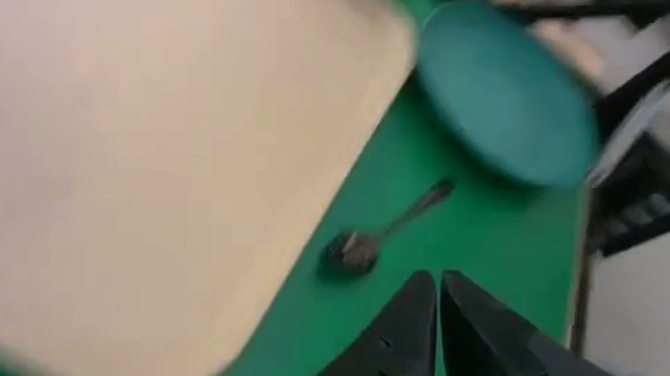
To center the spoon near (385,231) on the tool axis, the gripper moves 2.1 centimetres left and 10.8 centimetres down.
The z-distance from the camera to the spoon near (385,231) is 42.3 centimetres.
